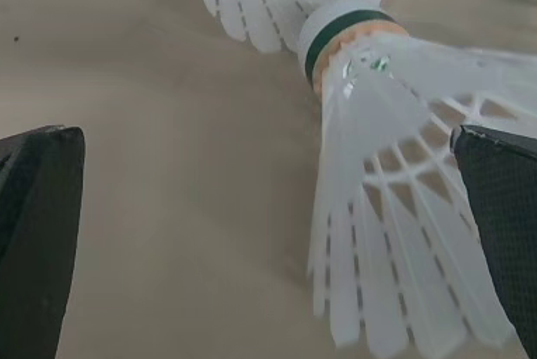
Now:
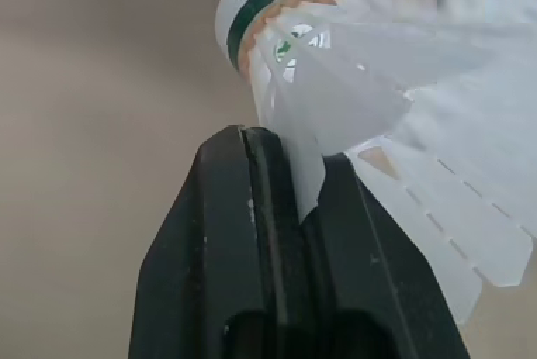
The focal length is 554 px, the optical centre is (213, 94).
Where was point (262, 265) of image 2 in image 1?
on the gripper
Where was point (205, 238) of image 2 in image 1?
on the gripper
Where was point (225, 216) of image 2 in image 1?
on the gripper
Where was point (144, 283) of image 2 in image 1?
on the gripper
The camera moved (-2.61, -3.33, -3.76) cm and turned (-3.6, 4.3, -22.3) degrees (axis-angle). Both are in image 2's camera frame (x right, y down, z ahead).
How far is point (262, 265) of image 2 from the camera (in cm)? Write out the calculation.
In image 1: it moves with the camera, so can't triangulate
Depth by eye ≈ 6.1 cm
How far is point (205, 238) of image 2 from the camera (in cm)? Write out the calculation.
In image 1: it moves with the camera, so can't triangulate
Depth by eye ≈ 6.3 cm
